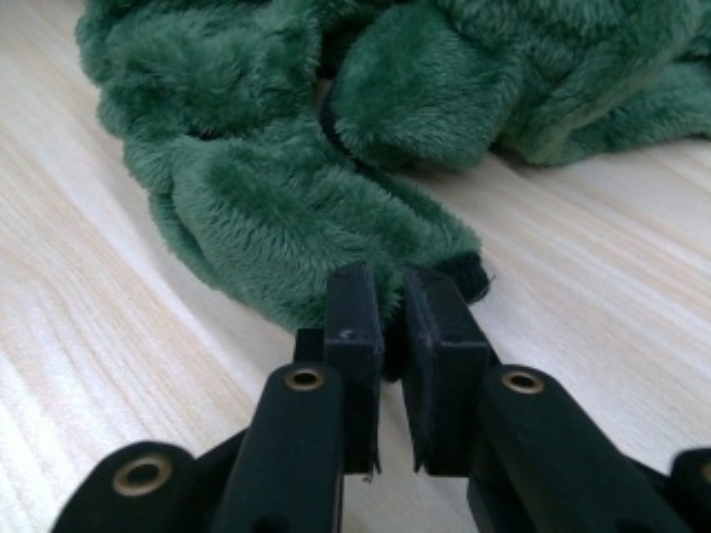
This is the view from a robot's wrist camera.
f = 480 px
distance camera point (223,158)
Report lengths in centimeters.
10.8
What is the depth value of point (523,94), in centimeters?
11.9
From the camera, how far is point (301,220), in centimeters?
10.5
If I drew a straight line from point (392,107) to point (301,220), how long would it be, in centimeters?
3.7
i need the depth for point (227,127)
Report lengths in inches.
5.1
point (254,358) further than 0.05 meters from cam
yes
